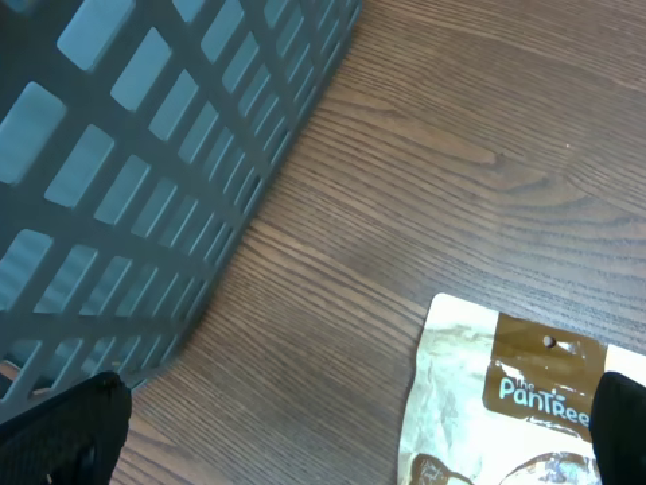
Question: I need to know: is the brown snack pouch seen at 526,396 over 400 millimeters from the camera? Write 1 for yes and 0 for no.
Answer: 0

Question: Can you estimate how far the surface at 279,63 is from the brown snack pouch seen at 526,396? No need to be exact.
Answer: 232 millimeters

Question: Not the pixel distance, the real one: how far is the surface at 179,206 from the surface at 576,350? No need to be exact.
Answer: 247 millimeters

